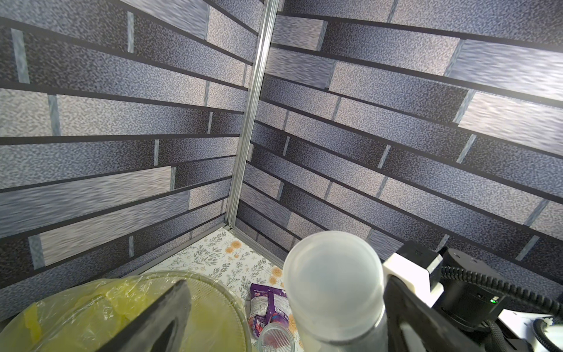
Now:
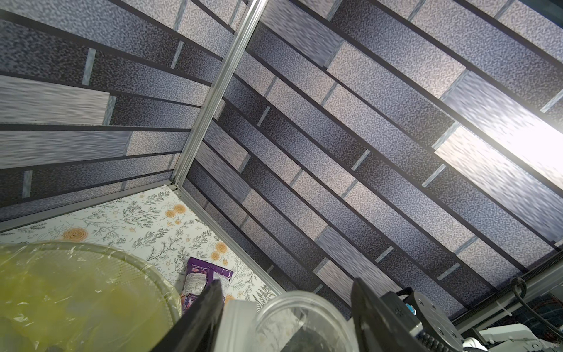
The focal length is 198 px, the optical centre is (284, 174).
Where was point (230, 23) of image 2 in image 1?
[242, 84]
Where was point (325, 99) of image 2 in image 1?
[334, 114]
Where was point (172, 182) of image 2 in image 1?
[226, 224]
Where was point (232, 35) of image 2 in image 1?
[246, 92]
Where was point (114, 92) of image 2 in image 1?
[174, 164]
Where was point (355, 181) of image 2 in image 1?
[386, 178]
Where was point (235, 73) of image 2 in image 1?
[255, 119]
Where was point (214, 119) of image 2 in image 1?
[247, 161]
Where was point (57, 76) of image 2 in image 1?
[140, 165]
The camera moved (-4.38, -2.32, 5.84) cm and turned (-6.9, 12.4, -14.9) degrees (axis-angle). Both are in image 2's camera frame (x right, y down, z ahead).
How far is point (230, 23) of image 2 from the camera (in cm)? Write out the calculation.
Match in image 1: (242, 84)
Lens distortion: small, but non-square pixels can throw off triangulation
Estimated depth ≈ 58.3 cm
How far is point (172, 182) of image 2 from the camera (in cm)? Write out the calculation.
Match in image 1: (226, 224)
Lens distortion: small
Corrected for the turn = (226, 224) rotated by (6.9, -12.4, 14.9) degrees = (168, 180)
Parallax in x = 168 - 172 = -4 px, too small to triangulate
Estimated depth ≈ 80.3 cm
